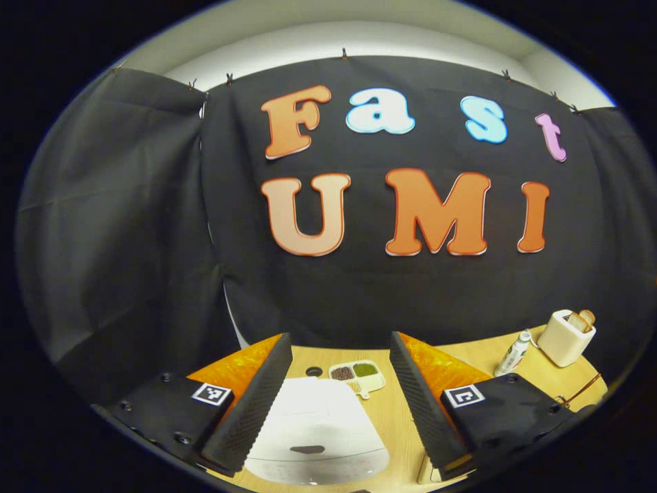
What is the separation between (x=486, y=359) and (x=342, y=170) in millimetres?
892

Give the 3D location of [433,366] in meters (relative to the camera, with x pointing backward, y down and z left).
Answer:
(-0.091, 0.074, -0.056)

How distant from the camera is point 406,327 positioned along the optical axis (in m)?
0.719

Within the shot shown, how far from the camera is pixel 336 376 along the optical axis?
575 mm

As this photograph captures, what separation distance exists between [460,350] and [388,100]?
3.397ft

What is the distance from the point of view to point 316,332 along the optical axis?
841 mm

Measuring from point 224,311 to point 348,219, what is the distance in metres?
0.735

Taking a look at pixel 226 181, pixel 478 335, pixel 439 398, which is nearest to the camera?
pixel 439 398

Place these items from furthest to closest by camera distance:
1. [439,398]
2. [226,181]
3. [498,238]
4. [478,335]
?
[226,181], [478,335], [498,238], [439,398]

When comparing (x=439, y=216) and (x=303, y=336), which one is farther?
(x=303, y=336)

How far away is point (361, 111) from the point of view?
60.1 centimetres

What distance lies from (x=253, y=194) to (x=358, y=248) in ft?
1.560

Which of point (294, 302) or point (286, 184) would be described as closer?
point (286, 184)

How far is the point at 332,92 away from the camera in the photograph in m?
0.609

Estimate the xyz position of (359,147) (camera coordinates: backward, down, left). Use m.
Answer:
(-0.631, -0.361, -0.096)

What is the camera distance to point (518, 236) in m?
0.535

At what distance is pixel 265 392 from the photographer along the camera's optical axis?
0.087 metres

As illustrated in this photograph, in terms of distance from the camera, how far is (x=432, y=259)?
0.638 metres

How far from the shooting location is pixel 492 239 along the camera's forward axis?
56.6 centimetres

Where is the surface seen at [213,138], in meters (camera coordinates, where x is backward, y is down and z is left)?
(-0.777, -0.552, 0.531)

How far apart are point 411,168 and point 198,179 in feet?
2.781

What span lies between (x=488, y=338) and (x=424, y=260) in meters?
0.503

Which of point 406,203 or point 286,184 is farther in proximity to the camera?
point 286,184
